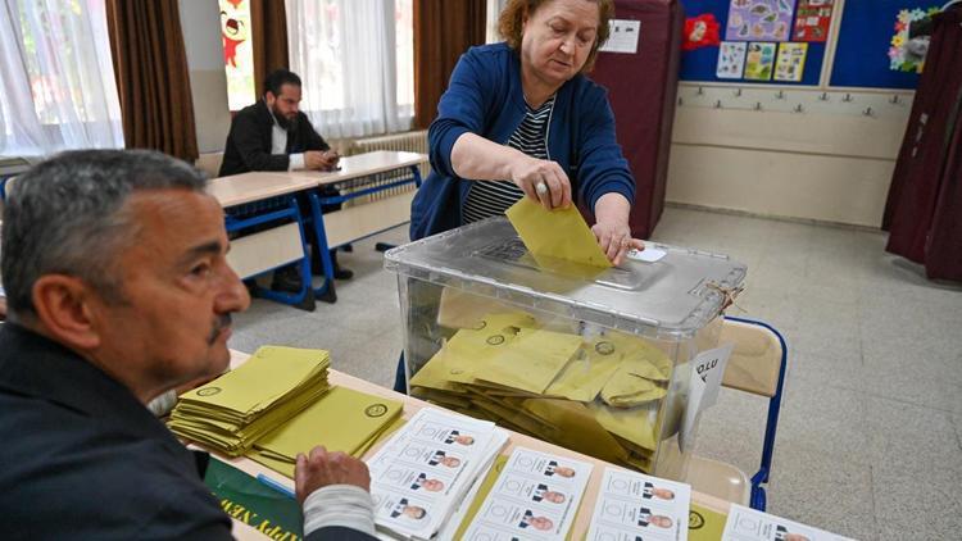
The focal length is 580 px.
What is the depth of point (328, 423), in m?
0.905
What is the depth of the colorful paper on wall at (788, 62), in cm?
494.9
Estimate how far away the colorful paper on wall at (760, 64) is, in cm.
506.2
